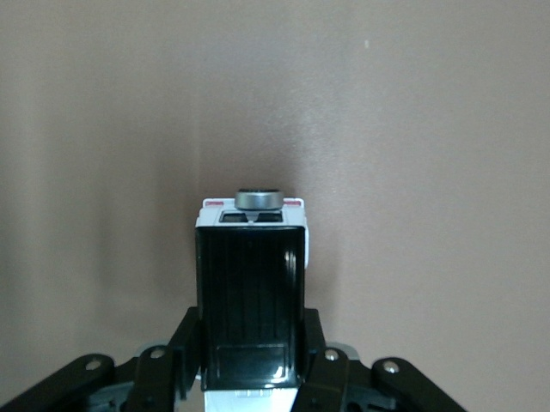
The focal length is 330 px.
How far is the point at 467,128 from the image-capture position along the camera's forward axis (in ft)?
0.581

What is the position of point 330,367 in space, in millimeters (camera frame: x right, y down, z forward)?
(18, 53, 109)

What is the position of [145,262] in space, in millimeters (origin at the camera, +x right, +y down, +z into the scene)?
(-70, 29, 176)

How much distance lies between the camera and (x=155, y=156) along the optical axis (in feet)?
0.556

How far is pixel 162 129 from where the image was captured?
0.551 ft

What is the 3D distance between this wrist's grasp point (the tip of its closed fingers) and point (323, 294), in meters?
0.043

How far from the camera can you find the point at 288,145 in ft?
0.567

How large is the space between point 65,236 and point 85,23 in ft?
0.349

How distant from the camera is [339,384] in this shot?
98 millimetres

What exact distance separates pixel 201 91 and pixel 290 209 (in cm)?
7.6

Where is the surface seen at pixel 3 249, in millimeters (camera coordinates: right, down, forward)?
(-142, 22, 171)

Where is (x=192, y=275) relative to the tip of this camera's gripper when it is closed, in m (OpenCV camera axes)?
(-0.035, -0.023, 0.015)

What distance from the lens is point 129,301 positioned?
179 mm

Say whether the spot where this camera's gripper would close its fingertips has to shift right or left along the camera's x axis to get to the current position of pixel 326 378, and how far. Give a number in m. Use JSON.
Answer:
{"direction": "right", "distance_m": 0.026}

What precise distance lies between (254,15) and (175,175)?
89mm

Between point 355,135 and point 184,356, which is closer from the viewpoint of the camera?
point 184,356

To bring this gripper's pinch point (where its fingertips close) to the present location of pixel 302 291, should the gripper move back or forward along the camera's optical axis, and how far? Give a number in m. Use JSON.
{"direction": "back", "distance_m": 0.026}

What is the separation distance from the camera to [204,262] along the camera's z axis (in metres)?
0.132

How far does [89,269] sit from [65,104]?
0.085 metres

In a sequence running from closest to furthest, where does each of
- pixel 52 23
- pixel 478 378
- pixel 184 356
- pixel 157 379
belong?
pixel 157 379, pixel 184 356, pixel 52 23, pixel 478 378

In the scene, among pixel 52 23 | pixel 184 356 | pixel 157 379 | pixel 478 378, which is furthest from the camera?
pixel 478 378

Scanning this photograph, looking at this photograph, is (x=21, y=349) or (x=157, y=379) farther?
(x=21, y=349)

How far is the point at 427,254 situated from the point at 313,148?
0.087m

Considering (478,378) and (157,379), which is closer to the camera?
(157,379)

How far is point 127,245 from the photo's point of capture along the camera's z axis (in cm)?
17.4

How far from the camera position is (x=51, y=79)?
16.2 cm

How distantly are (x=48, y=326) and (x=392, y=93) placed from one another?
221mm
